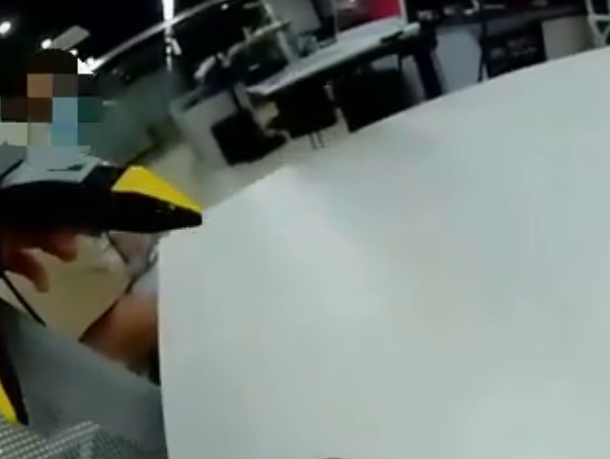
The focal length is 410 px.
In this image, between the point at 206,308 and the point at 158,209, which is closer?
the point at 158,209

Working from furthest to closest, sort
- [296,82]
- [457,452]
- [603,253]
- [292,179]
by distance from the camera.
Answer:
[296,82] > [292,179] > [603,253] > [457,452]

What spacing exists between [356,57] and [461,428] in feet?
1.814

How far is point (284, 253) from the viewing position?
34.2 centimetres

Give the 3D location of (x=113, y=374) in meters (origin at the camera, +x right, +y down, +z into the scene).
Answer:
(-0.138, 0.095, 0.254)

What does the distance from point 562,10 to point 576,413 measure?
92.82 inches

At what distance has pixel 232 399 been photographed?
0.218m

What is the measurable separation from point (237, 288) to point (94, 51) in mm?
4675

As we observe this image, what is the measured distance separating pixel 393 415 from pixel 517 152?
28.6 cm

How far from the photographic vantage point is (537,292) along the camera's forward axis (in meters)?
0.193

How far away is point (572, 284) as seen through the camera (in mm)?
186

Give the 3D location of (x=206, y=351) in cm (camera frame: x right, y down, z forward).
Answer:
(-6.9, 8.1, 26.9)

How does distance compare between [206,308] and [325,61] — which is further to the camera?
[325,61]

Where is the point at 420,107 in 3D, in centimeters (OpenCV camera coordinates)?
(16.5, -18.6, 57.8)

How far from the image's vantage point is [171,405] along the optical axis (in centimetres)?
23.5

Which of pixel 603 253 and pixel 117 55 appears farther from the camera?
pixel 117 55

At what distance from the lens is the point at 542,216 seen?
9.70 inches

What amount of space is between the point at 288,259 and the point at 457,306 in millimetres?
154

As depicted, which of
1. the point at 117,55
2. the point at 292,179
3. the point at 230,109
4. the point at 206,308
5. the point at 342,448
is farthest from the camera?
the point at 117,55

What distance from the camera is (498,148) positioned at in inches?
14.37

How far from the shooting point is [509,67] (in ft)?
6.024

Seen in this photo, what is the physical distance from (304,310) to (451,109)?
393 millimetres

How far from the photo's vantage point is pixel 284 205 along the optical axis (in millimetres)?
436
